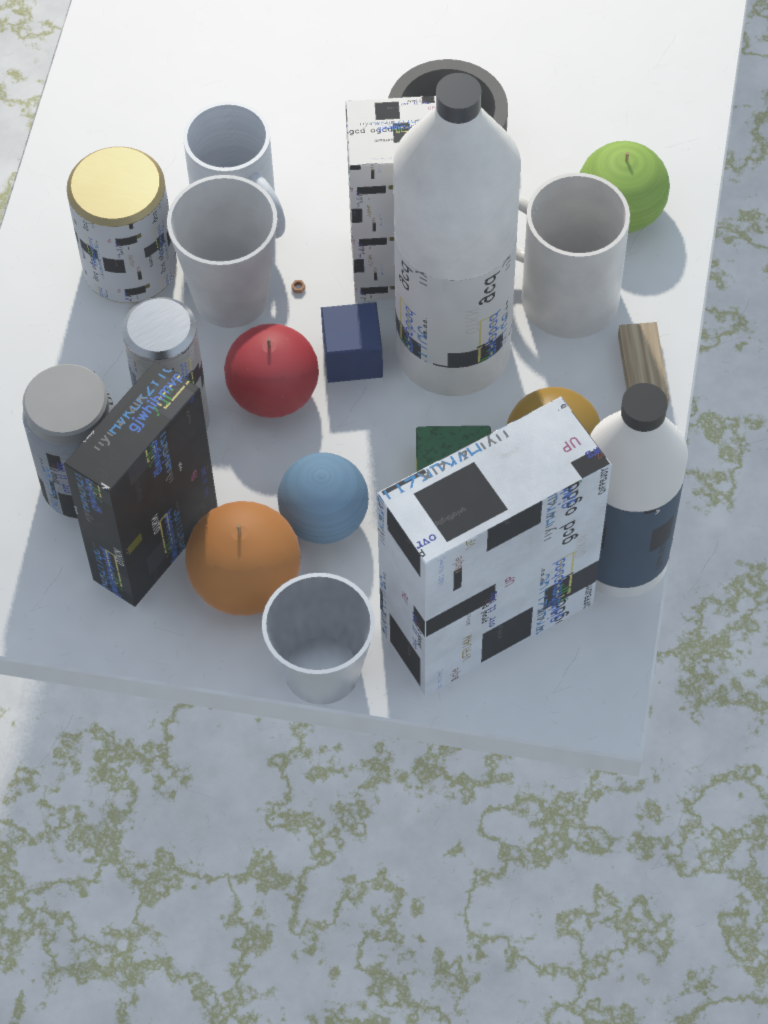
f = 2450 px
**Can the hand, opened 10 centimeters, get around the ball @ (x=323, y=497)?
a: No b: Yes**
b

**With the gripper opened to 3 centimeters, will the cup @ (x=225, y=234) fit between the fingers?
a: Yes b: No**
b

**how wide is the cube @ (x=352, y=342), more than 10 centimeters?
a: No b: Yes**
a

**Work out how long the cup @ (x=225, y=234) is.
a: 12 centimeters b: 2 centimeters c: 7 centimeters d: 4 centimeters**
a

**How much distance separates the camera from the cube @ (x=352, y=342)?
a: 184 centimeters b: 403 centimeters**
a

